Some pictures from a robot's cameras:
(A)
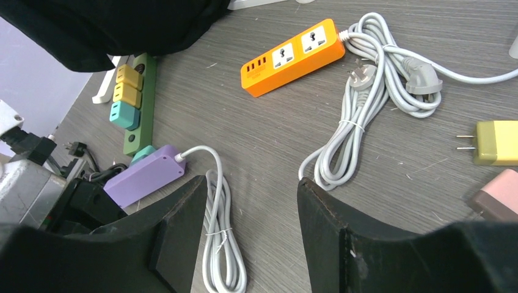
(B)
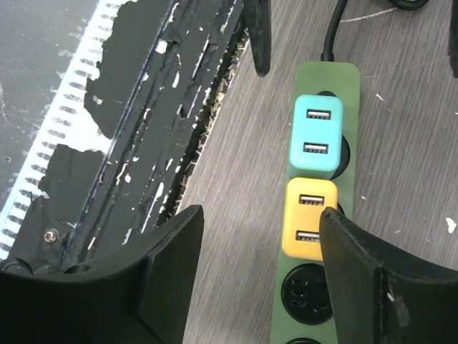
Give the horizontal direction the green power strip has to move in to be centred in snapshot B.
left
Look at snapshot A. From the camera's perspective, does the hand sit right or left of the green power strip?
right
